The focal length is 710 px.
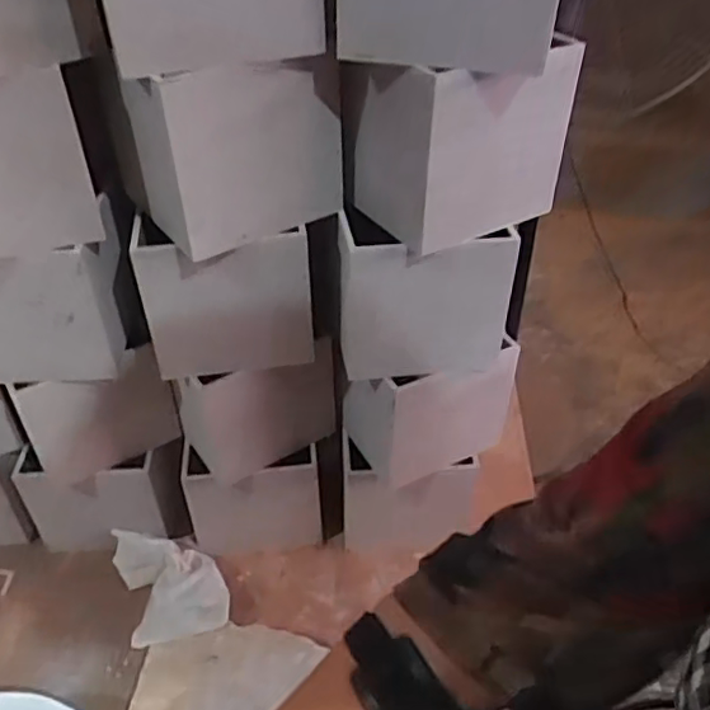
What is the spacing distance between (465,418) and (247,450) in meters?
0.177

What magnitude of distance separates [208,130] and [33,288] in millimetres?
162

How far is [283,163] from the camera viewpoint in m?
0.440

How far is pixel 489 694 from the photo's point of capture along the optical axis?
340mm

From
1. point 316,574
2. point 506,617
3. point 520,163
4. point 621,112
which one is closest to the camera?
point 506,617

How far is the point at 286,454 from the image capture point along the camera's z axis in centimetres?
59.0

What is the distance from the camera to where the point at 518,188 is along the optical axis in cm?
44.6

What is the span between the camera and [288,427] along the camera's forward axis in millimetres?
577

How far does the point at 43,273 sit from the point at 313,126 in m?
0.194

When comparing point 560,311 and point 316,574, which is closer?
point 316,574

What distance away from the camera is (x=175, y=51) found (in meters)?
0.356

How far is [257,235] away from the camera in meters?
0.450

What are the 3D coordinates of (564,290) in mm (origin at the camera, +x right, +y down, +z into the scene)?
(608, -188, 2054)

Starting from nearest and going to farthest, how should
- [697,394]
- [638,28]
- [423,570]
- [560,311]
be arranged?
[697,394] < [423,570] < [638,28] < [560,311]

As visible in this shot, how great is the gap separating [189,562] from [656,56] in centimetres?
97.5

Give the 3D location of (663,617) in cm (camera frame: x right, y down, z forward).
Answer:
(13.9, 11.8, 31.8)

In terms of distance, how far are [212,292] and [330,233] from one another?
0.291ft

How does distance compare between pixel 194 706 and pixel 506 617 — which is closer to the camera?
pixel 506 617

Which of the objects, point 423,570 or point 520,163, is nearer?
point 423,570

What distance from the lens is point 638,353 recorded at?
5.956 ft

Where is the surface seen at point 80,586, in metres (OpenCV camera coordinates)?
(-0.240, 0.202, 0.621)

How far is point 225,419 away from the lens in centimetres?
55.0

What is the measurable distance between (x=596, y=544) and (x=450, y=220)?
21.3cm
